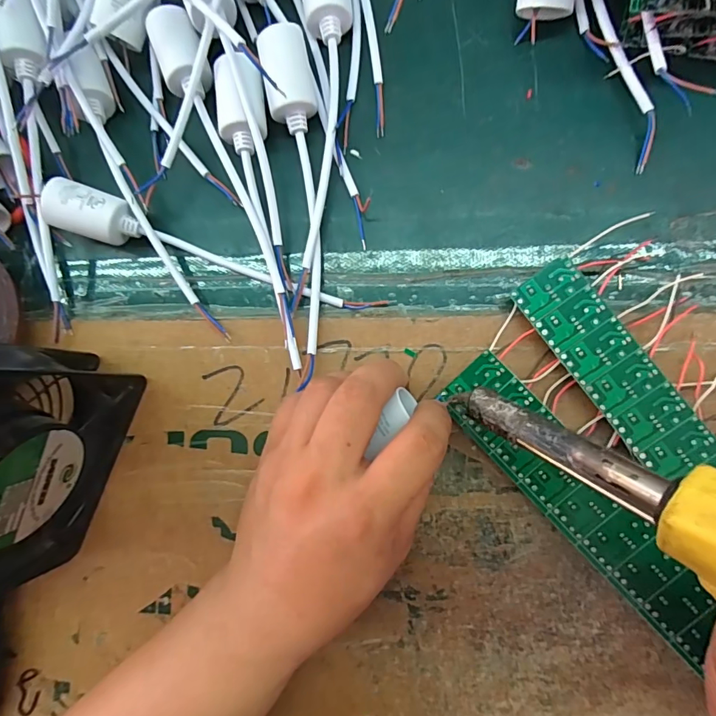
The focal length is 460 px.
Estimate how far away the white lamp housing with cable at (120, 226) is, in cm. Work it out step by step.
Edges: (41, 193), (381, 307)
Actual size ≈ 20.9 cm
Size in the image = √((381 - 41)² + (307 - 193)²) = 359 px
Depth = focal length · actual size / size in the image = 460 · 20.9 / 359 = 26.8 cm
